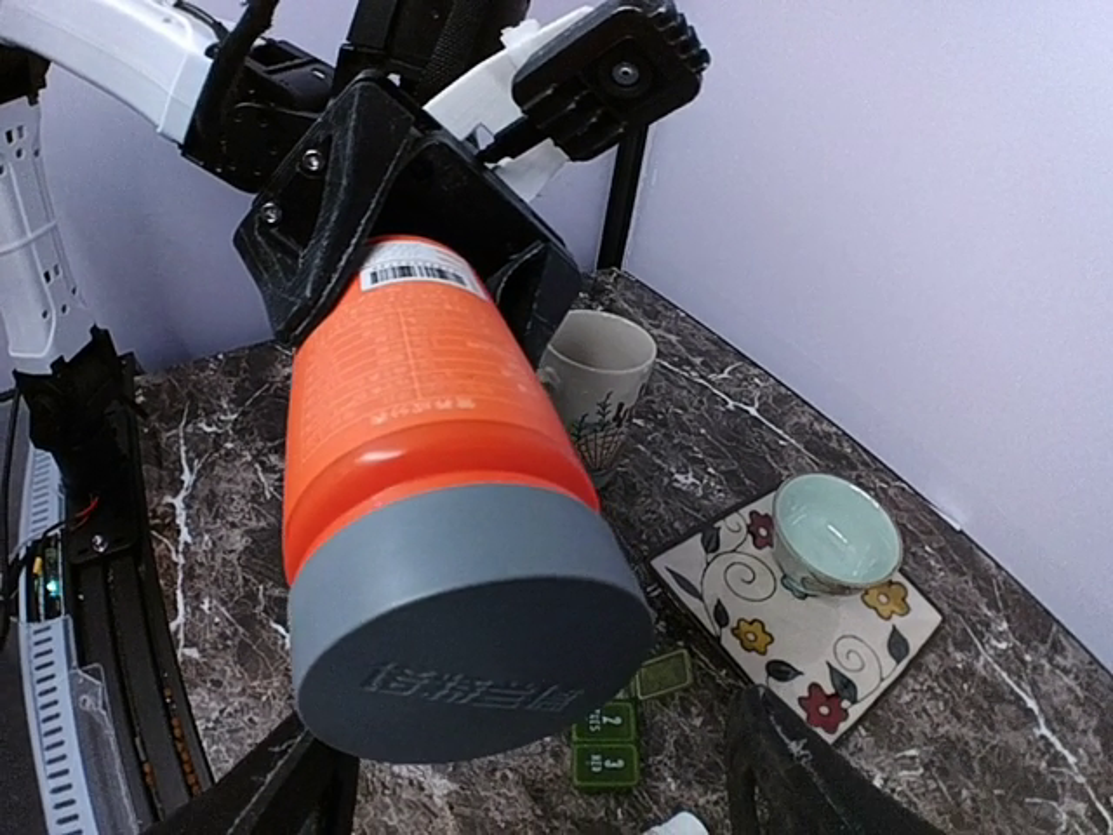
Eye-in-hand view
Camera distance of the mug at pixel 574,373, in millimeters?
About 436 millimetres.
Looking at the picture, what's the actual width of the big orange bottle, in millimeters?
About 47 millimetres.
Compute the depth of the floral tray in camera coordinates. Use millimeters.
About 404 millimetres.
